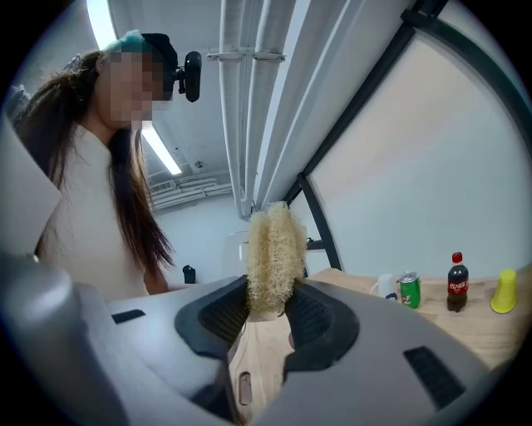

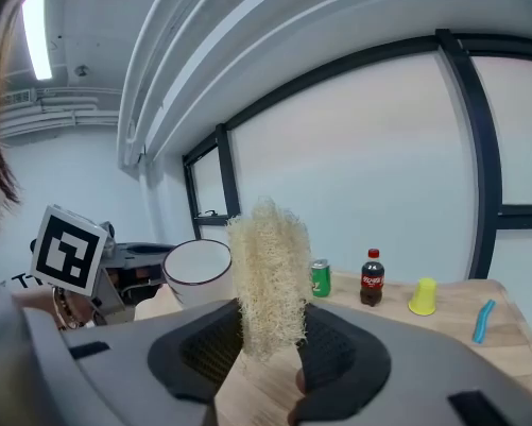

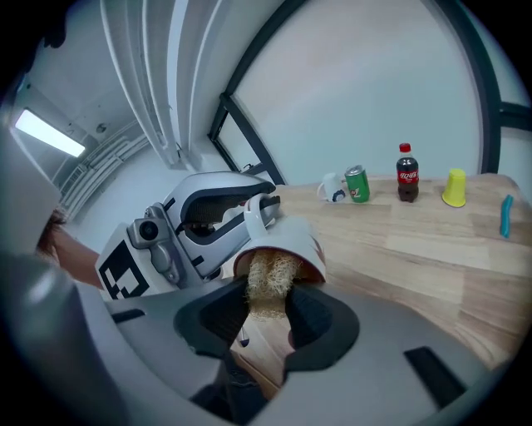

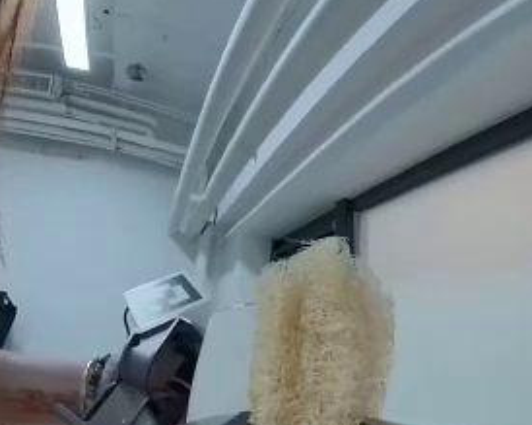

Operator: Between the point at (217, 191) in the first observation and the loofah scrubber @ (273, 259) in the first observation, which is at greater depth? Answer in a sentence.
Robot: The point at (217, 191) in the first observation is the more distant one.
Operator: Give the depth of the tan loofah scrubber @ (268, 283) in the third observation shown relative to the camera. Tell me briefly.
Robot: Roughly 9.5 centimetres.
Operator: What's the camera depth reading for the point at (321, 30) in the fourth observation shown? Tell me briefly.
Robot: Close to 88.1 centimetres.
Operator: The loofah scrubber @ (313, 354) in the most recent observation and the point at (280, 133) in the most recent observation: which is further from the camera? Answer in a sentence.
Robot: It would be the point at (280, 133) in the most recent observation.
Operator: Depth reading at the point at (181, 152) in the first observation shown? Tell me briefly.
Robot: Around 185.4 centimetres.
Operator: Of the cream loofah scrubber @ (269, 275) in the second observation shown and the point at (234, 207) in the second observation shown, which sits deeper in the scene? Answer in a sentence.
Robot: The point at (234, 207) in the second observation shown is further.
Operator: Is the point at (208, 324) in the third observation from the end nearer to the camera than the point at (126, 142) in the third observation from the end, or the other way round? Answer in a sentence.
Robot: The nearer one is the point at (208, 324) in the third observation from the end.
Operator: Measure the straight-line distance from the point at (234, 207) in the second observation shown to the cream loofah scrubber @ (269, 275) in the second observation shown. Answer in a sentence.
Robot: It's about 134.2 centimetres.
